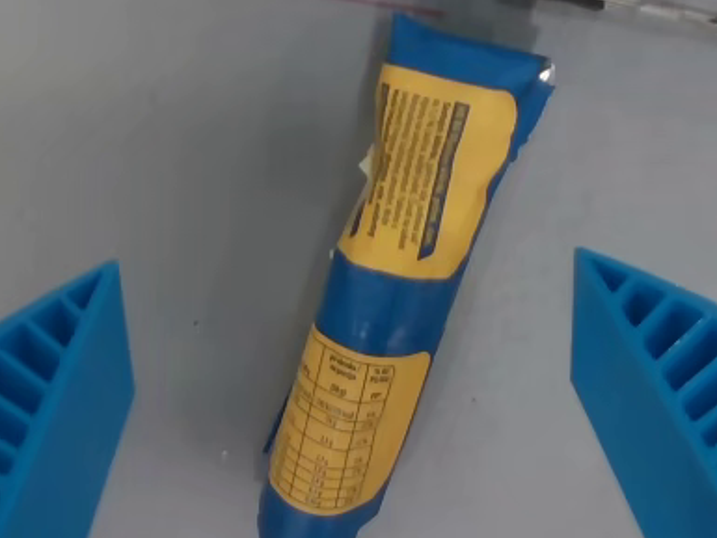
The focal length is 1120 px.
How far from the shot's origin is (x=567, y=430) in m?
0.329

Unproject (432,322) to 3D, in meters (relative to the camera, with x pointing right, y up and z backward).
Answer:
(0.019, -0.013, -0.280)

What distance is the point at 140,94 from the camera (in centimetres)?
28.1

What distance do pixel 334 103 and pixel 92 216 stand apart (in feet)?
0.232

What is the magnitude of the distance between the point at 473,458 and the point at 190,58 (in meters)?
0.143

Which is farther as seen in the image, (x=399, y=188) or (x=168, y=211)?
(x=168, y=211)

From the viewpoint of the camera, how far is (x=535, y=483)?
1.107ft

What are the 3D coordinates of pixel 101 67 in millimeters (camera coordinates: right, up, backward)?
(-63, 49, -277)

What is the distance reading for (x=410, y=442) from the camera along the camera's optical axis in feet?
1.084

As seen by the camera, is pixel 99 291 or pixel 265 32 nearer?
pixel 99 291

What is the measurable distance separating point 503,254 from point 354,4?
0.078m

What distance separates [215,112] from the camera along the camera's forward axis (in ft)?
0.929

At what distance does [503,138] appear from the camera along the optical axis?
26.0cm

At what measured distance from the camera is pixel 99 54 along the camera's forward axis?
0.905 ft

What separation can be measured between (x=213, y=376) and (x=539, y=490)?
10.4 cm

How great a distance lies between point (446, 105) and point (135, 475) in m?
0.152

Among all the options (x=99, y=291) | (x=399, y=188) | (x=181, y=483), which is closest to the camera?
(x=99, y=291)

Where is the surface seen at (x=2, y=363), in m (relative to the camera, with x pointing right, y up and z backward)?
(-0.038, -0.010, -0.123)

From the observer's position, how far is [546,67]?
256 mm

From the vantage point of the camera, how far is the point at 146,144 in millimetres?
287

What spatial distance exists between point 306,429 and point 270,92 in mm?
86

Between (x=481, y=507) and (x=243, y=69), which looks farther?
(x=481, y=507)

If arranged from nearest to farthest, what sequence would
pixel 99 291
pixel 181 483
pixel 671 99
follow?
pixel 99 291 < pixel 671 99 < pixel 181 483
